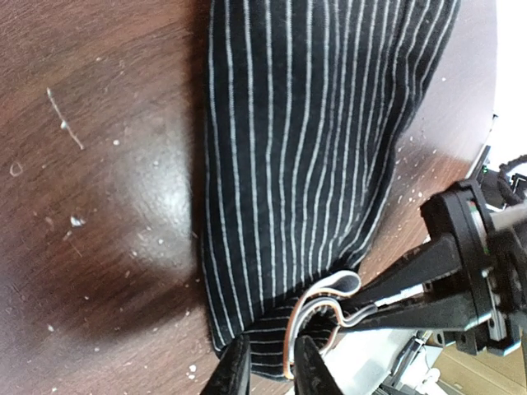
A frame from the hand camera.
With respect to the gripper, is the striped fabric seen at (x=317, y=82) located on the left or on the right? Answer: Right
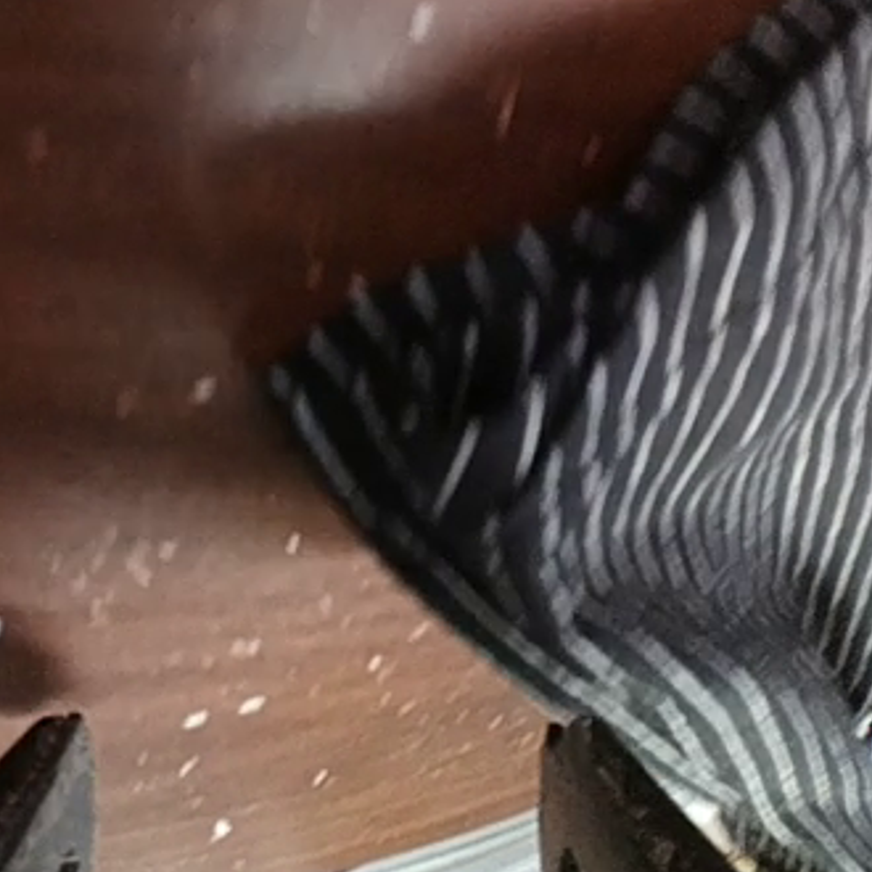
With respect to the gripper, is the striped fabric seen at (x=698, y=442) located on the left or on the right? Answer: Right
